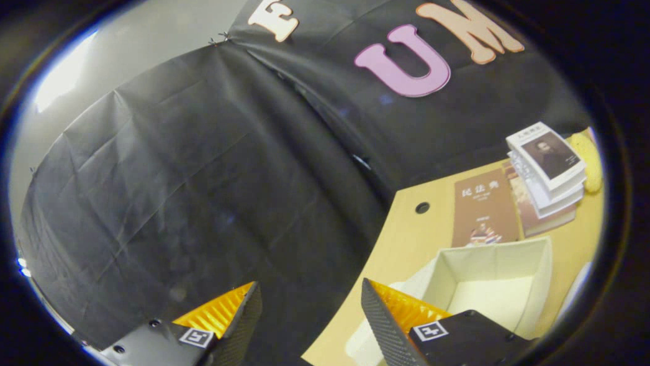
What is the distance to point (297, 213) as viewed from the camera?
765 millimetres

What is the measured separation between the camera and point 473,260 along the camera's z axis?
0.258m

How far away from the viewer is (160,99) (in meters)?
0.567

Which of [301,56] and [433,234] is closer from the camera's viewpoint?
[433,234]

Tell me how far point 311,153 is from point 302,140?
78mm

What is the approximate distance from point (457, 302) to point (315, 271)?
575mm

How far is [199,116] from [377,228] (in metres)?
0.941

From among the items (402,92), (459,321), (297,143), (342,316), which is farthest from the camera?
(297,143)

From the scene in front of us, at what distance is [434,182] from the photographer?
0.677 metres

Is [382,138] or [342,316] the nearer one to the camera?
[342,316]

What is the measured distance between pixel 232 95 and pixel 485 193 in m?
0.995

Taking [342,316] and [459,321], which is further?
[342,316]

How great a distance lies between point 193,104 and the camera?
646 mm

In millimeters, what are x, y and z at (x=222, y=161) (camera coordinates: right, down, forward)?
(-365, -99, 667)

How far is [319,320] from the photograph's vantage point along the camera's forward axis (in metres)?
0.670

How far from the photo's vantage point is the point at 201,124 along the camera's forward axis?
2.136ft

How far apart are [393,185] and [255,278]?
77.4 cm

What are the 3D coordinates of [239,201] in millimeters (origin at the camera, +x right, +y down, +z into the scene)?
(-297, 70, 666)

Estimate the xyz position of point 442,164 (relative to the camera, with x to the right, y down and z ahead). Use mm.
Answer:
(502, -105, 770)

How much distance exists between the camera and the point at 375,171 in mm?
947

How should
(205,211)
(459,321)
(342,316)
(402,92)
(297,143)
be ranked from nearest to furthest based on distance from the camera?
(459,321), (342,316), (205,211), (402,92), (297,143)

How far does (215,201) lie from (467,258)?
0.720 meters

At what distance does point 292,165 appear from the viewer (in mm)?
794
